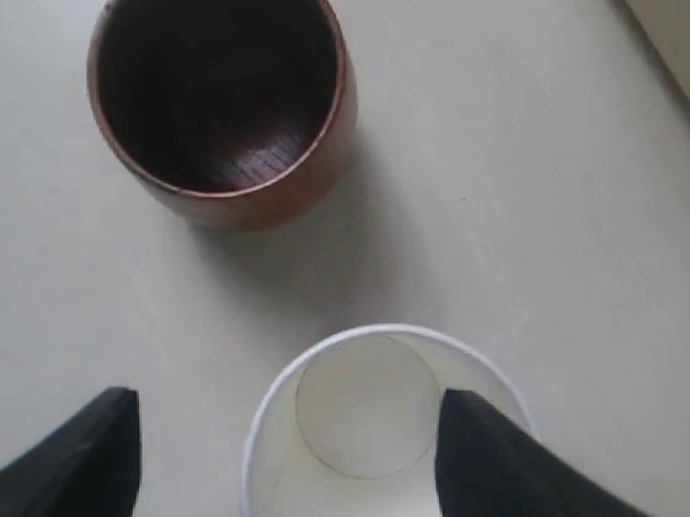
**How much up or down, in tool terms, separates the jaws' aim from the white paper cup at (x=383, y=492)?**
Down: 7 centimeters.

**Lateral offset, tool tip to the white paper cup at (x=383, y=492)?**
Right: 3 centimeters.

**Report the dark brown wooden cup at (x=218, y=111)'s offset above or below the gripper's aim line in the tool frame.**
Up: 5 centimeters.

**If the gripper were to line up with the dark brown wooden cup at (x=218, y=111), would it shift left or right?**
Left.

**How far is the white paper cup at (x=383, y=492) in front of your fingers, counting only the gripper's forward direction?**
About 7 centimeters.

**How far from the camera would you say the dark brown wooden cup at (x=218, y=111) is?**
About 21 centimeters.

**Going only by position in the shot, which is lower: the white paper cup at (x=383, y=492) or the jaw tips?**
The white paper cup at (x=383, y=492).

